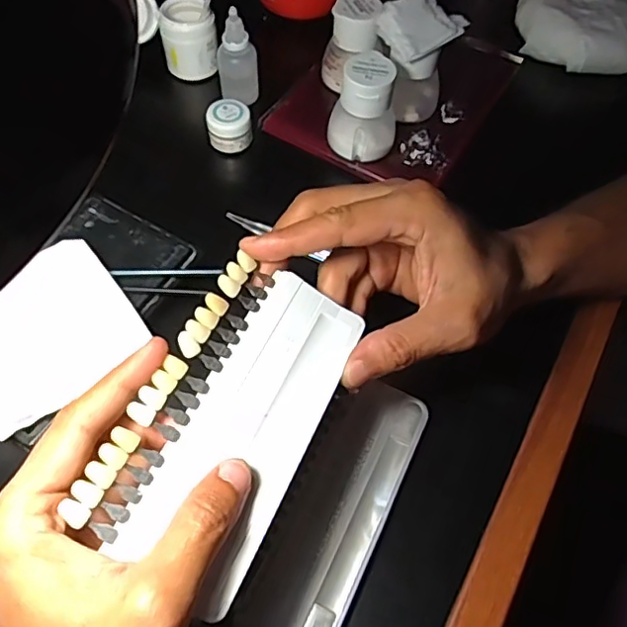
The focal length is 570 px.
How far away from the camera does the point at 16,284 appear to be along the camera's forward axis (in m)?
0.337

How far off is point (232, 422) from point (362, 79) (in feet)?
0.830

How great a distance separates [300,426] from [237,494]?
4.5 cm

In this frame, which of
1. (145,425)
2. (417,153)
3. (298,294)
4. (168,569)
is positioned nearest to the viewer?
(168,569)

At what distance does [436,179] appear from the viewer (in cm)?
43.4

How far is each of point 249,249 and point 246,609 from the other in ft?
0.575

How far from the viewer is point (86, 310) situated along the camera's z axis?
0.334 meters

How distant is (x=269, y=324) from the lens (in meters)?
0.274

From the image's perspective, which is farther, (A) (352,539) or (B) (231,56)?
(B) (231,56)

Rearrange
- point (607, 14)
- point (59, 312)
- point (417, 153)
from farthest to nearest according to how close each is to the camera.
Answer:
point (607, 14) → point (417, 153) → point (59, 312)

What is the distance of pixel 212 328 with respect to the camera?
262 millimetres

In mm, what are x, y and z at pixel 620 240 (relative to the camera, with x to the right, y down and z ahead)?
(177, -42, 330)

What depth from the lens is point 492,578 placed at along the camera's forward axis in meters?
0.291

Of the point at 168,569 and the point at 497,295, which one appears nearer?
the point at 168,569

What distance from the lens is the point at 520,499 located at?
0.312 metres

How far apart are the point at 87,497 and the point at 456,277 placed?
0.622ft

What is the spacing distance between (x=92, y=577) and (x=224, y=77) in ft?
1.229

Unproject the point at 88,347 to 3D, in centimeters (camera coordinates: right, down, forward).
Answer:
(-12.9, 2.0, 32.8)

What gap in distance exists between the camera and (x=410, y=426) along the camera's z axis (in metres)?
0.329

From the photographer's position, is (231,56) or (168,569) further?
(231,56)

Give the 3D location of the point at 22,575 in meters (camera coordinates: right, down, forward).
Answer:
(-0.100, 0.090, 0.197)

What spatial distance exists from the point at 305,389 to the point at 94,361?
0.135 metres

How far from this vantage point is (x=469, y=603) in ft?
0.934
